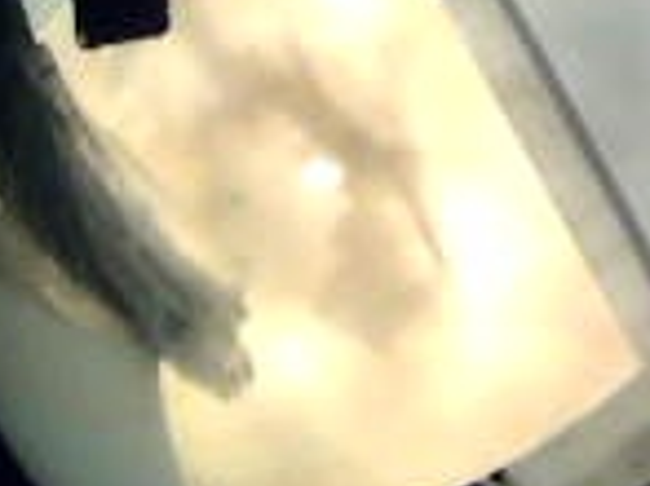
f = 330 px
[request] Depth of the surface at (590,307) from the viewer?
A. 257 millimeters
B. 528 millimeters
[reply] A.
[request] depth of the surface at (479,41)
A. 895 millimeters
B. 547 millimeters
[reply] A.
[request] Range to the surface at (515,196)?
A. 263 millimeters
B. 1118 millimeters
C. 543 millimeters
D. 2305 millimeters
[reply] A.
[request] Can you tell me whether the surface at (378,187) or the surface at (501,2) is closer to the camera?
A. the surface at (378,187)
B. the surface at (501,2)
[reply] A.
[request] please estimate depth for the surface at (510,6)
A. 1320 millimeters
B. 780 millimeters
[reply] B.
